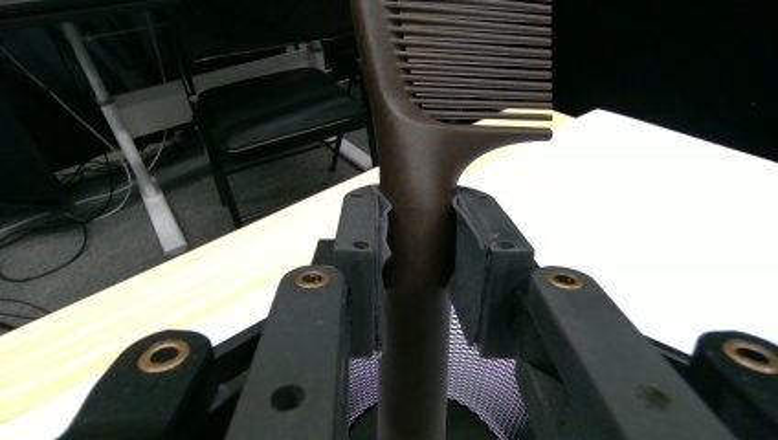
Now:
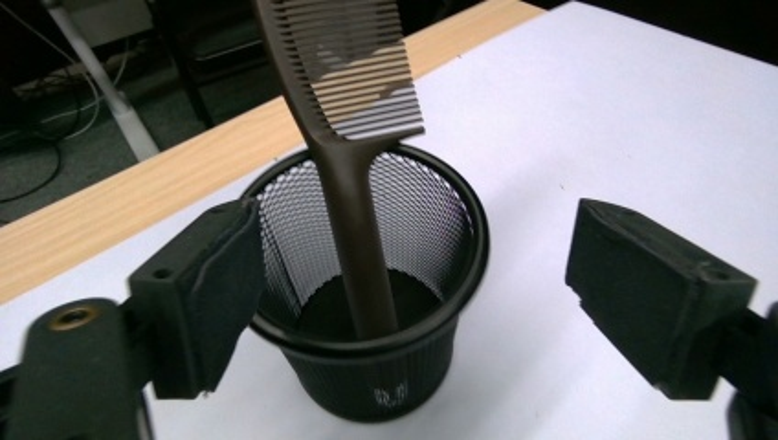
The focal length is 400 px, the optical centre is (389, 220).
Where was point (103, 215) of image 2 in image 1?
[127, 317]
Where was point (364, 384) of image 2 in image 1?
out of view
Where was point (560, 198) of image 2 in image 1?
hidden
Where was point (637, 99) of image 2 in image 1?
[681, 206]
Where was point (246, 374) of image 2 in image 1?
out of view
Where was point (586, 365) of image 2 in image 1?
out of view
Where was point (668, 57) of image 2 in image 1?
[704, 163]
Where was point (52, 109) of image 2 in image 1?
[87, 191]
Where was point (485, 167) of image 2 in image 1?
hidden
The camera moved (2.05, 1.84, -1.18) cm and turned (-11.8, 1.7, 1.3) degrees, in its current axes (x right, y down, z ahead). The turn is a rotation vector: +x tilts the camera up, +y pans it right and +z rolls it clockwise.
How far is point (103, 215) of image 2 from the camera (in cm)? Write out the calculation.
Match in image 1: (127, 317)
Lens distortion: small
Corrected for the turn = (127, 317) rotated by (11.8, -1.7, -1.3) degrees = (119, 240)
Shift in y = 240 - 215 = 25 px
Pixels from centre = 240 - 220 = 20 px
Depth = (focal length × move down - pixels from centre × move ahead) / shift = (400 × 1.84 - 20 × (-1.18)) / 25 = (736 - (-23.6)) / 25 = 759.6 / 25 = 30.4 cm
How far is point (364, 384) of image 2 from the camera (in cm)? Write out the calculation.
Match in image 1: out of view, so can't triangulate
Depth by eye ≈ 14.7 cm
